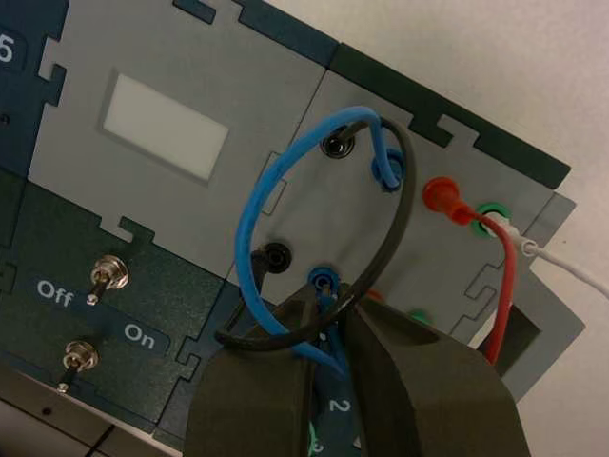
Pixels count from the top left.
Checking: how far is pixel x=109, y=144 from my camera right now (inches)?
about 6.7 inches
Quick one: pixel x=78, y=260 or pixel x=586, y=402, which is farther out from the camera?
pixel x=586, y=402
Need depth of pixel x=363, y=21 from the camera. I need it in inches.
about 8.6 inches
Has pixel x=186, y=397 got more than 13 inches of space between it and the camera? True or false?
false
